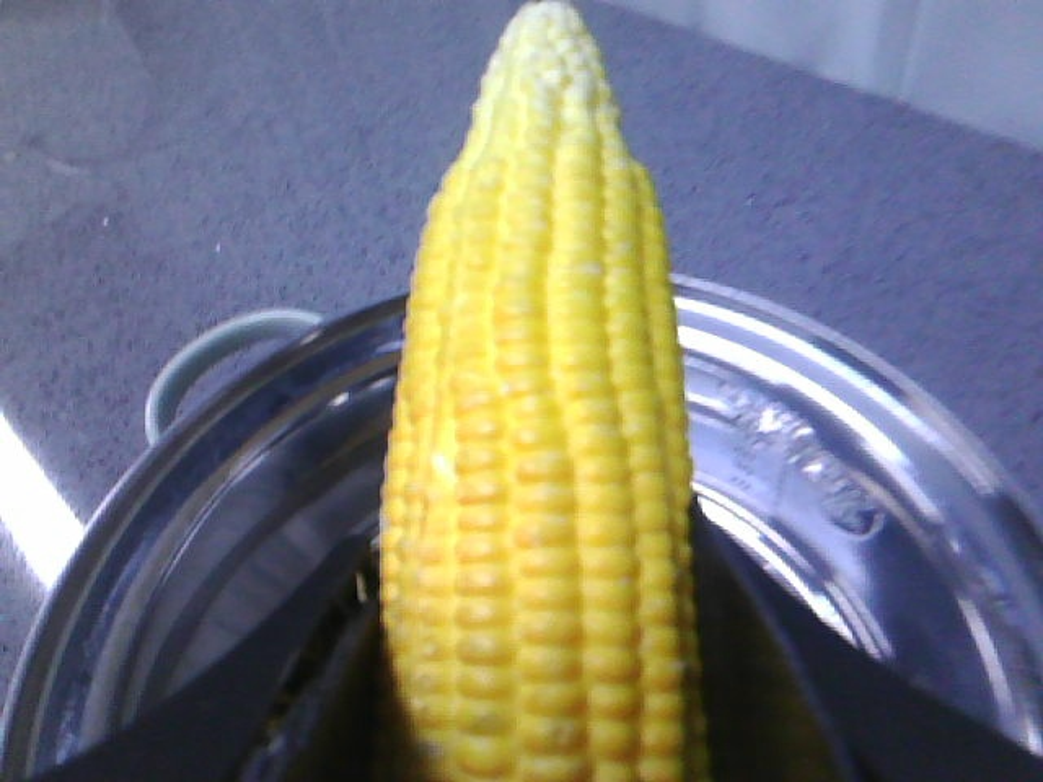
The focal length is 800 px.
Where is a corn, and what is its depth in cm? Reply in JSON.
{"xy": [538, 557], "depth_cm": 8.5}
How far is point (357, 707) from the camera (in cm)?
7.3
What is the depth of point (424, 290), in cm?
10.9
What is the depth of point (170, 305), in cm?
45.4
